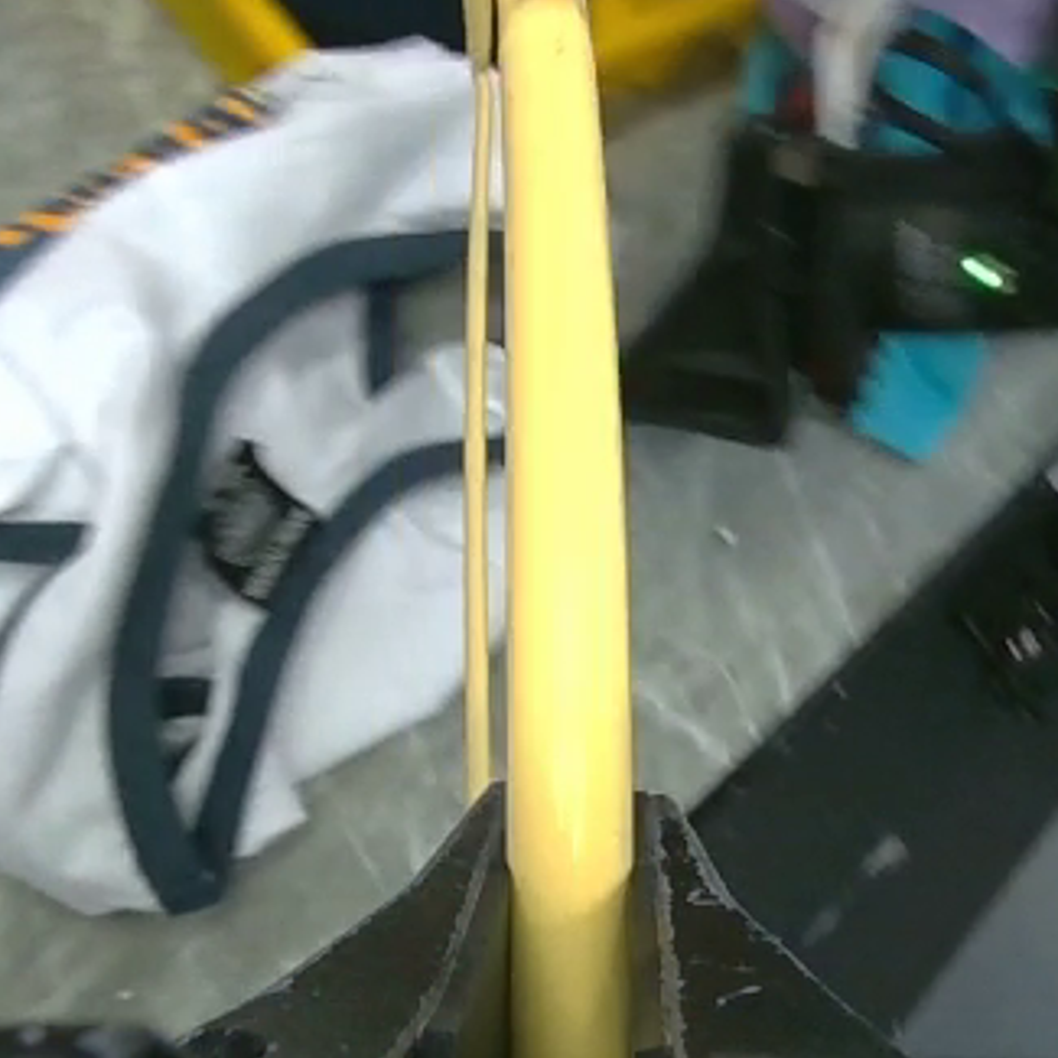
Quick check: is the small dark label more than 10 mm wide? Answer: Yes
The camera is staying still. Which way should the small dark label move so it's centred from side to side in the photo? Answer: Right
